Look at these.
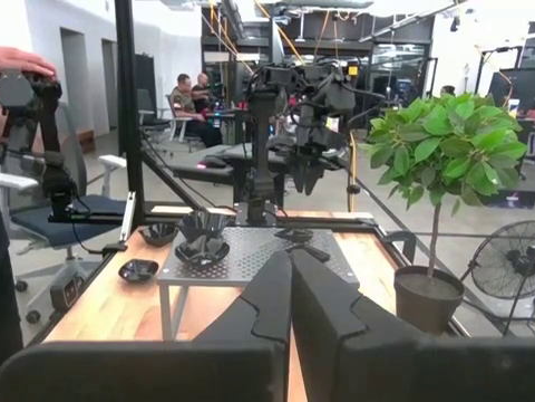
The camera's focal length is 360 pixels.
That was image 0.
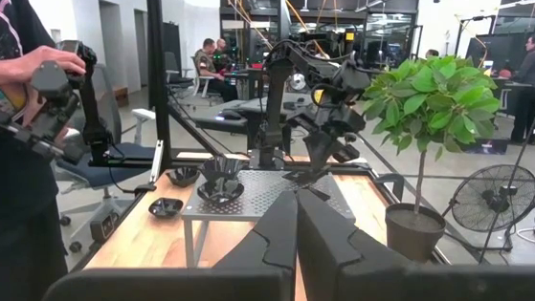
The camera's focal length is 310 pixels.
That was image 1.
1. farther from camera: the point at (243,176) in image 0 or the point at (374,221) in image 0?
The point at (243,176) in image 0
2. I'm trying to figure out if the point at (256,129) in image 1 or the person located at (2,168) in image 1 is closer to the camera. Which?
The person located at (2,168) in image 1
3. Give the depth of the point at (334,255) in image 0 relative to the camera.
65.6 cm
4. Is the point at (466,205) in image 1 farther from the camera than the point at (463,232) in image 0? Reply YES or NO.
NO
